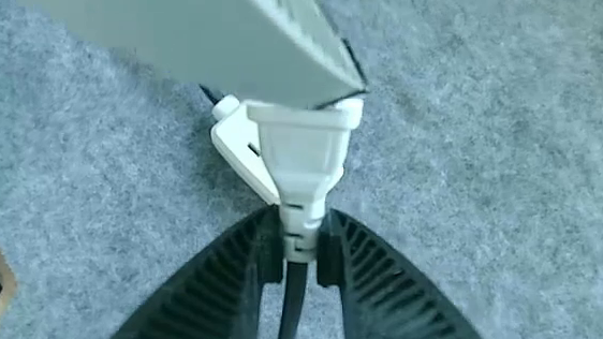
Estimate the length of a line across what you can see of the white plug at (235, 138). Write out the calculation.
True size ≈ 3.9 cm
Opposite edges: (223, 98), (252, 189)
Size in the image = √((252 - 223)² + (189 - 98)²) = 96 px
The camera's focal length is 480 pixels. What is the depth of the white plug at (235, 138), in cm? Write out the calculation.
Distance = focal length × true size / size in the image = 480 × 3.9 / 96 = 19.5 cm
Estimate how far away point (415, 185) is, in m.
0.206
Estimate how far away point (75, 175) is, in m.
0.194
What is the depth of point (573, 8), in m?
0.242
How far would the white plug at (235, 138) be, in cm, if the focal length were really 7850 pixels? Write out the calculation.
Distance = focal length × true size / size in the image = 7850 × 3.9 / 96 = 318.9 cm
